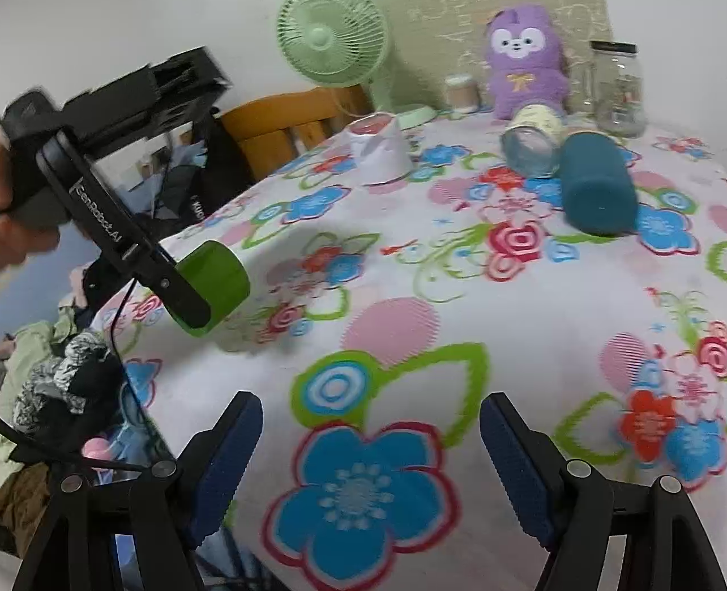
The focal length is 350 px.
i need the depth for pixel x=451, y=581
3.8 in

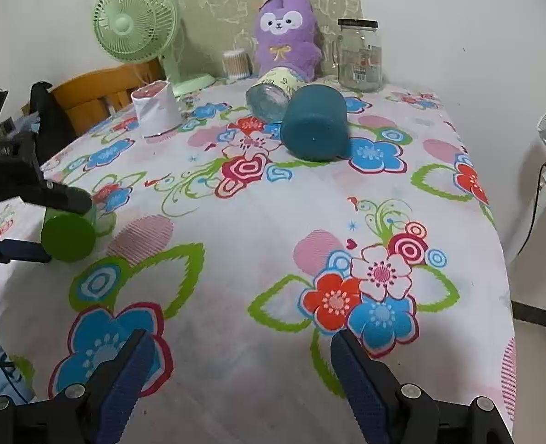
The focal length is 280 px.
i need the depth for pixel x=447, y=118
14.7 in

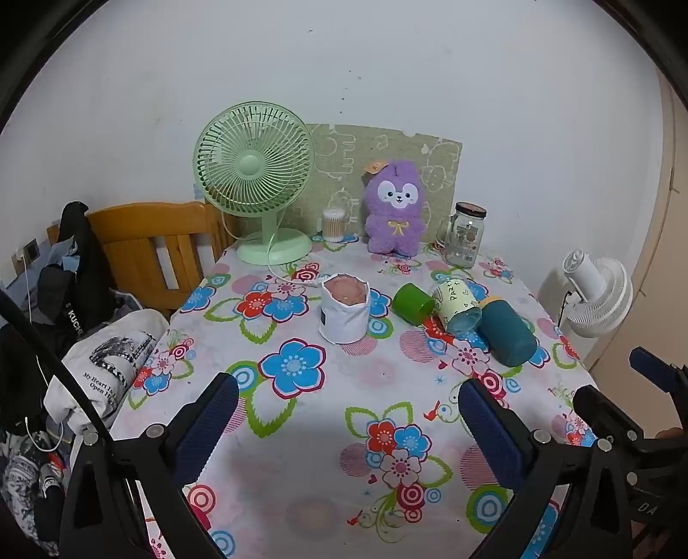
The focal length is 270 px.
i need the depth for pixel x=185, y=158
20.7 in

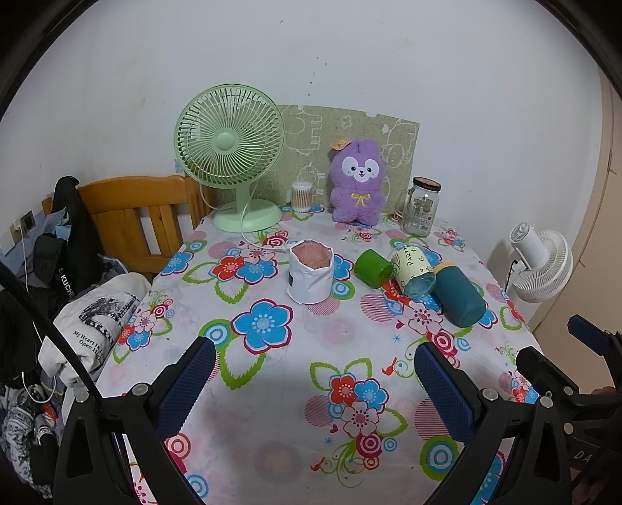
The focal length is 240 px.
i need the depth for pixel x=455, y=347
11.5 in

